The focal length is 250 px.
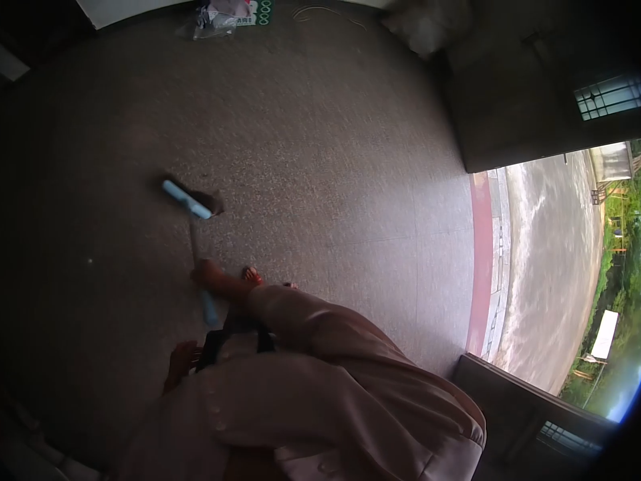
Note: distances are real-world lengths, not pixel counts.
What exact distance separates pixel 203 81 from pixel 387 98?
47.33 inches

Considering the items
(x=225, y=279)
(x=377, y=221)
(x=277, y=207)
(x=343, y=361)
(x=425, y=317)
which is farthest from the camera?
(x=425, y=317)

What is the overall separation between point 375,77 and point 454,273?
4.973ft

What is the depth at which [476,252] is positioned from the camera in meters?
1.70

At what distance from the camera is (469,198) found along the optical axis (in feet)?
5.39

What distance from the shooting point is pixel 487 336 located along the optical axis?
1883mm

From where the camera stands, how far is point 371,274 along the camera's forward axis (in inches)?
56.27

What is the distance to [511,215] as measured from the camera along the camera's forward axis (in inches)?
77.26

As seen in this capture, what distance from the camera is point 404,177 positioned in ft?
4.76

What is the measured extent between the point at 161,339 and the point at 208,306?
3.670 feet

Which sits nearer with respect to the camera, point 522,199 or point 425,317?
point 425,317

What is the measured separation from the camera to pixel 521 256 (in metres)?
2.14

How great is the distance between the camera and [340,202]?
136.3cm

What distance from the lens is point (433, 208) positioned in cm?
152.8

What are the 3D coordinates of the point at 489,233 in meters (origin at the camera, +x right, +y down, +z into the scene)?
(1.442, -0.033, 1.738)

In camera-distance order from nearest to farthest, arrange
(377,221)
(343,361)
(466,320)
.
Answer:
(343,361) → (377,221) → (466,320)

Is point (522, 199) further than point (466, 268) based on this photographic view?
Yes

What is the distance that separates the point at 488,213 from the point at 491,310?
36.27 inches

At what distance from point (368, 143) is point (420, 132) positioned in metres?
0.45

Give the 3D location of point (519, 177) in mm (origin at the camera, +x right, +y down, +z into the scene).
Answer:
(2269, -650, 2037)

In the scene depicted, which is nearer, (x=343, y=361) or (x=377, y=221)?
(x=343, y=361)

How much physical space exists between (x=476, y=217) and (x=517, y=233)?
0.93 metres

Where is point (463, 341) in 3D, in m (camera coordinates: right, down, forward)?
(1.258, 0.878, 1.751)
